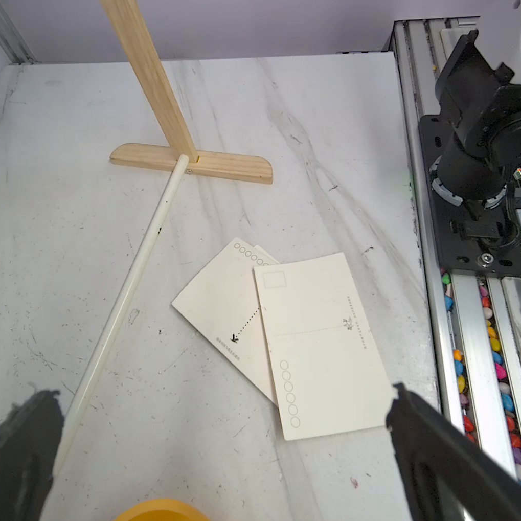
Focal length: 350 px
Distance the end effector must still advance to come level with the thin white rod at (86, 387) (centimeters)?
14.5
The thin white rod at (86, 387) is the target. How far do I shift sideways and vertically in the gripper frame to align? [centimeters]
12.7 to the left, 17.7 down
